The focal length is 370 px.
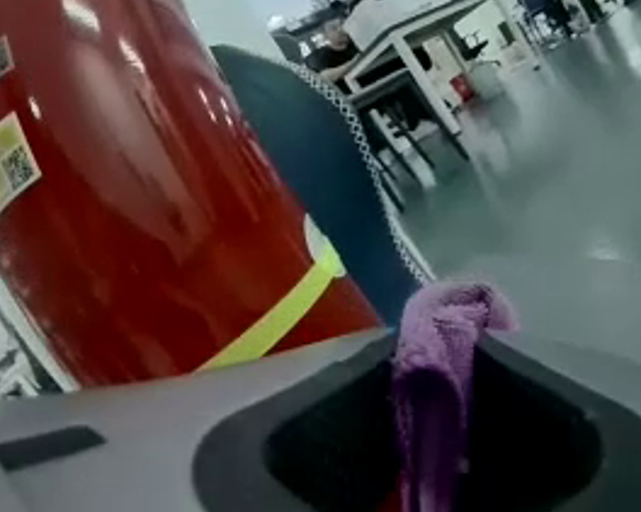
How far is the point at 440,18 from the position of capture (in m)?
1.819

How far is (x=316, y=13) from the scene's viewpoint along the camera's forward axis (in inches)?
226.37

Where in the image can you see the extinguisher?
(88, 129)

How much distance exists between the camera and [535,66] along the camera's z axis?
6.713 feet

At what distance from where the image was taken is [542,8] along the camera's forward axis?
95.33 inches

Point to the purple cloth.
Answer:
(445,379)

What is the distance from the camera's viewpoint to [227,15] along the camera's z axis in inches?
20.41

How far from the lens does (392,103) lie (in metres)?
2.694

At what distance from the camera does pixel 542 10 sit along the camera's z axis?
244.0 cm
